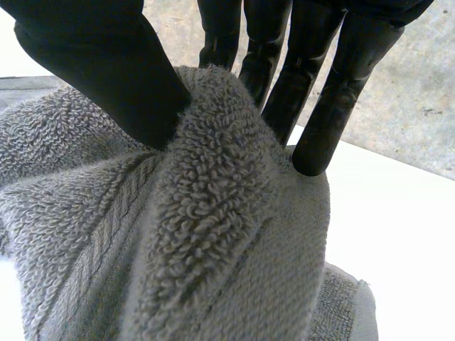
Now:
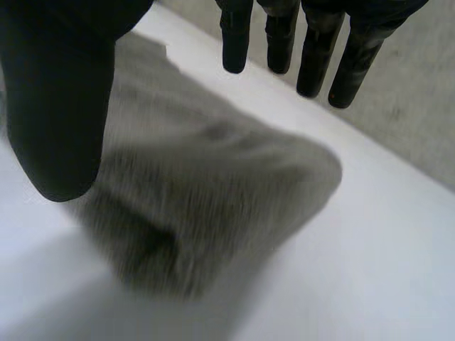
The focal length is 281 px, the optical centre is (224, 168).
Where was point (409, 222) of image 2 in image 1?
[351, 204]
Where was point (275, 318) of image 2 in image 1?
out of view
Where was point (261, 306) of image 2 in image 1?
out of view
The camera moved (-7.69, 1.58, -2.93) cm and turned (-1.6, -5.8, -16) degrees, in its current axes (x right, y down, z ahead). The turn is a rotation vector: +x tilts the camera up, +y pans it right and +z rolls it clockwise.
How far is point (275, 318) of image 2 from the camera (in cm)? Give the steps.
Same point in image 1: out of view, so can't triangulate
Estimated depth: about 26.7 cm
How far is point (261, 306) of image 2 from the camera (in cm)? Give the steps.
Same point in image 1: out of view, so can't triangulate
Estimated depth: about 27.1 cm
